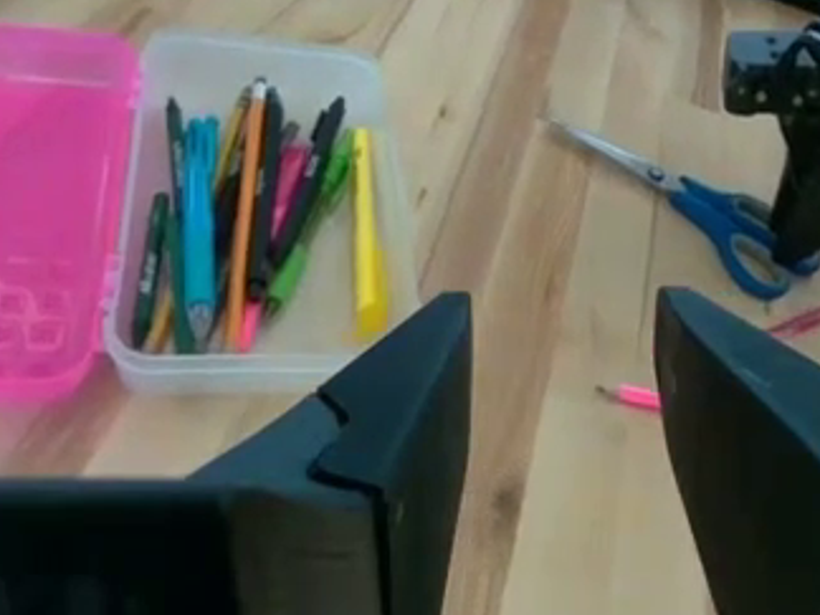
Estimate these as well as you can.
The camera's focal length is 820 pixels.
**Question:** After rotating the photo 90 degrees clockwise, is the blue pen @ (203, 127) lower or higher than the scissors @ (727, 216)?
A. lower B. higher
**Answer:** B

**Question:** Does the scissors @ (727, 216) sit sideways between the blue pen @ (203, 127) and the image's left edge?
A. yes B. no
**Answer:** B

